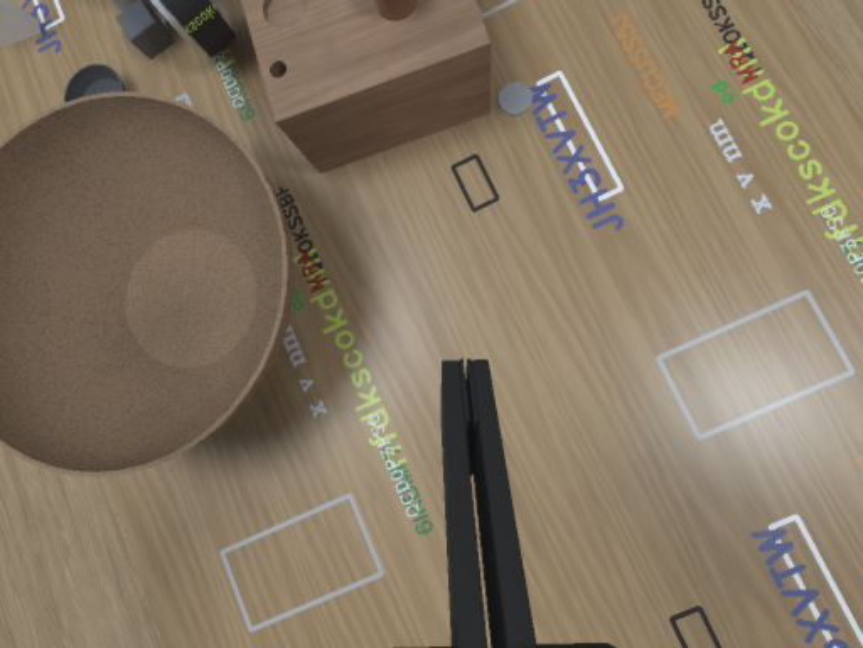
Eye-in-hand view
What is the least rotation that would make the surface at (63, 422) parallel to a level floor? 61°
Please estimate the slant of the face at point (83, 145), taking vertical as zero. 26°
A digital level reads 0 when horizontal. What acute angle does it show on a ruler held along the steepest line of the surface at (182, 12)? 64°
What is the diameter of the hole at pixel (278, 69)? 0.4 inches
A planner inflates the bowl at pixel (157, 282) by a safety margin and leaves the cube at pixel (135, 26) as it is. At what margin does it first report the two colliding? 4.1 inches
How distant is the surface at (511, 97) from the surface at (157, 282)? 11.6 inches
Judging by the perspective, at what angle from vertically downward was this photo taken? 8°
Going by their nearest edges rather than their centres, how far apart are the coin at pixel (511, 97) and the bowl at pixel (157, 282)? 6.8 inches
